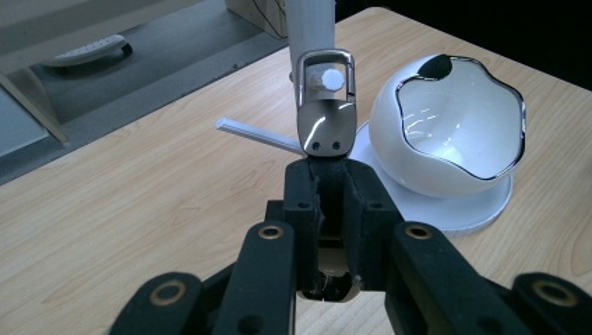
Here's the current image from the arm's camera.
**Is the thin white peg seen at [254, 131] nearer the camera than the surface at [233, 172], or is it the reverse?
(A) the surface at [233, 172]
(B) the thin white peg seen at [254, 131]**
(B)

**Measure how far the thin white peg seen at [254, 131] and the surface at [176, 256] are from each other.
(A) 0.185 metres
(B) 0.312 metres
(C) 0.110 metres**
(A)

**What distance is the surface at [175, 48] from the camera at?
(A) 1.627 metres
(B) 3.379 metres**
(A)

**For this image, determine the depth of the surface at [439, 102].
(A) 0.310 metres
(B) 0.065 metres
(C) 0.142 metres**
(A)

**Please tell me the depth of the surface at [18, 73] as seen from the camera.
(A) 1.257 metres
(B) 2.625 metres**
(A)

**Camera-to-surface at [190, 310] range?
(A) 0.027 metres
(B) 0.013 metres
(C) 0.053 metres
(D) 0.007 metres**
(C)

